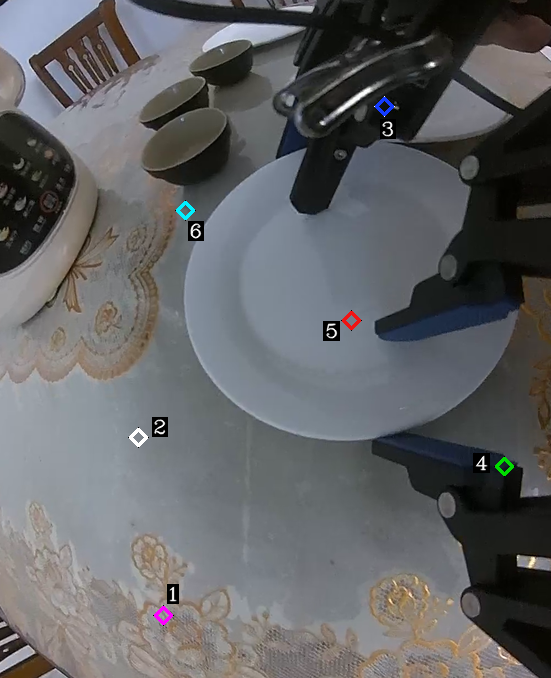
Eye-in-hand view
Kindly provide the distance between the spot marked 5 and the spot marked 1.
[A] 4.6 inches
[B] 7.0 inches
B
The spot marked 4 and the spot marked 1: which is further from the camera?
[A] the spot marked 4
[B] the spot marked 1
B
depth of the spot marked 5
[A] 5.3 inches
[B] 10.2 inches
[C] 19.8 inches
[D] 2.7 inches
A
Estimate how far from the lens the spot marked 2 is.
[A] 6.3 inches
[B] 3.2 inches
A
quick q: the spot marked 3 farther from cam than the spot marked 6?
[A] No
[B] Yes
A
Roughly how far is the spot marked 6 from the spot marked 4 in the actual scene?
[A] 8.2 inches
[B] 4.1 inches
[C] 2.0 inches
A
